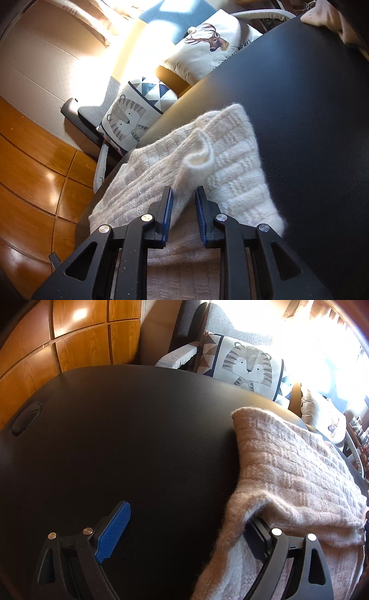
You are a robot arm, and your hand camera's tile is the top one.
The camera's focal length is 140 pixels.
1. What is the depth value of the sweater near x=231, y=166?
Roughly 12.6 centimeters from the viewpoint.
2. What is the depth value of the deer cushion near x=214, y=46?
Roughly 49.8 centimeters from the viewpoint.
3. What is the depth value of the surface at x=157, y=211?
Roughly 9.1 centimeters from the viewpoint.
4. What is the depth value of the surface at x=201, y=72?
Roughly 55.4 centimeters from the viewpoint.
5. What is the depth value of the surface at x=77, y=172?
Roughly 105.9 centimeters from the viewpoint.
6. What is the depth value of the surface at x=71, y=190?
Roughly 90.2 centimeters from the viewpoint.
